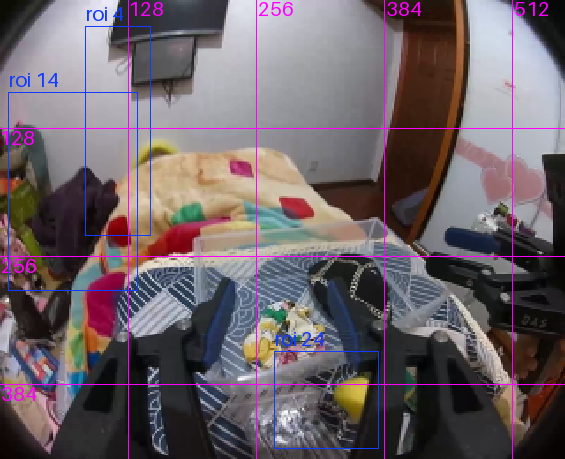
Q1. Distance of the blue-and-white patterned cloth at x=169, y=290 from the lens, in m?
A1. Relative to the camera, the blue-and-white patterned cloth at x=169, y=290 sits at a depth of 0.24 meters.

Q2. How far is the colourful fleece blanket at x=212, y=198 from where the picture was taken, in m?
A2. The distance between the lens and the colourful fleece blanket at x=212, y=198 is 0.57 meters.

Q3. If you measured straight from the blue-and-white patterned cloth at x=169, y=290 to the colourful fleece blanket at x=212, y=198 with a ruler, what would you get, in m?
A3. Measured point to point, the blue-and-white patterned cloth at x=169, y=290 and the colourful fleece blanket at x=212, y=198 are 0.37 meters apart.

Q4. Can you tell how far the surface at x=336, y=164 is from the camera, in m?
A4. From the lens, the surface at x=336, y=164 is about 2.00 meters away.

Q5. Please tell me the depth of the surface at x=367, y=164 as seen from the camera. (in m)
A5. The camera sees the surface at x=367, y=164 at a depth of 2.19 meters.

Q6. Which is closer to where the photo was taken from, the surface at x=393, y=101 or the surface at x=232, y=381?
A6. Of the surface at x=393, y=101 and the surface at x=232, y=381, nearest the camera position is the surface at x=232, y=381.

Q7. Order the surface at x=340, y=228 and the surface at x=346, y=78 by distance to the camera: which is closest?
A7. Between the surface at x=340, y=228 and the surface at x=346, y=78, the one more in the foreground is the surface at x=340, y=228.

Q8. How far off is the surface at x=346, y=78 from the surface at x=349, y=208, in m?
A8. As the crow flies, the surface at x=349, y=208 to the surface at x=346, y=78 is 1.17 meters.

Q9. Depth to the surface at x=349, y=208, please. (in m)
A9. The surface at x=349, y=208 sits 1.84 meters from the camera.

